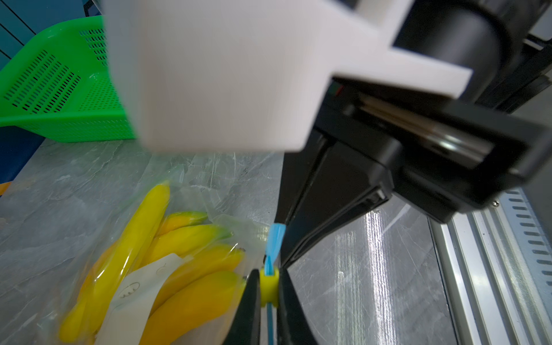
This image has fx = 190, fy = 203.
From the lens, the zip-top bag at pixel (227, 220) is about 29 cm away.
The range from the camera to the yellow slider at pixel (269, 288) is 8 cm.
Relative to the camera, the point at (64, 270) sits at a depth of 27 cm.
